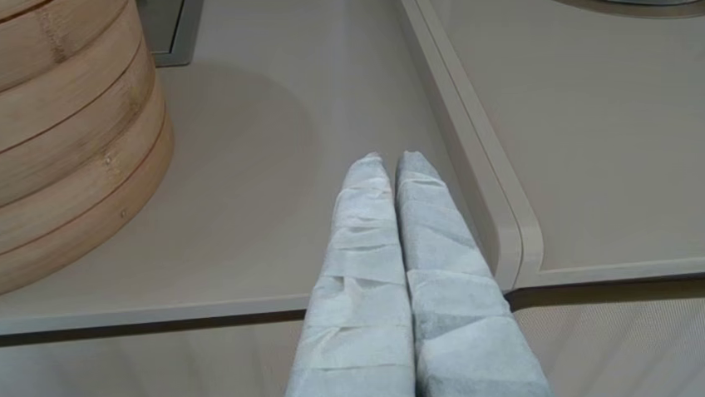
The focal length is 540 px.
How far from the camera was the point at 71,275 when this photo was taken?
0.319 metres

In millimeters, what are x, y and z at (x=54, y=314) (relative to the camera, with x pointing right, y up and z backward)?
(-171, -66, -305)

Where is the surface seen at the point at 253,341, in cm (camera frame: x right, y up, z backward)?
(-5.9, -8.5, -32.1)

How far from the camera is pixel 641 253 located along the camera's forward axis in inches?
12.88

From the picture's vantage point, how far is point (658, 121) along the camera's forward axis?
0.407m

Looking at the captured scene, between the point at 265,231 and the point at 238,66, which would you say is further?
the point at 238,66

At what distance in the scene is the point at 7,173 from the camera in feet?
0.899

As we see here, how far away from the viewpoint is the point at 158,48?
472 mm

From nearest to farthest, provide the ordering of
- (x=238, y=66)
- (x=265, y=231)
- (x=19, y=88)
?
(x=19, y=88) → (x=265, y=231) → (x=238, y=66)

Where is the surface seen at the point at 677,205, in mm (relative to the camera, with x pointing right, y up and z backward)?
(212, -5, -352)

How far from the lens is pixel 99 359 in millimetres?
319

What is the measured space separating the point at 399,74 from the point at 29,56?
0.264 meters

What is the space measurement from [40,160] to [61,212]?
0.035 metres

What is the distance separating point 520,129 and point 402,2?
13.8 centimetres

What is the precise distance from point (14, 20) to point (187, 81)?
0.199 metres

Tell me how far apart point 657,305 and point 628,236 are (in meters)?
0.046

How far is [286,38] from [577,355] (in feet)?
1.129

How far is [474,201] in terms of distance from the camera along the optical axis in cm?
31.3

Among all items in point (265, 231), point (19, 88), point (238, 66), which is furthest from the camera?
point (238, 66)

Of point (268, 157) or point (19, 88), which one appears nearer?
point (19, 88)

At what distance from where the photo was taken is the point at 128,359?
0.322m

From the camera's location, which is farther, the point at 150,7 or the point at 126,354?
the point at 150,7

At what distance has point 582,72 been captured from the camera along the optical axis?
450 millimetres
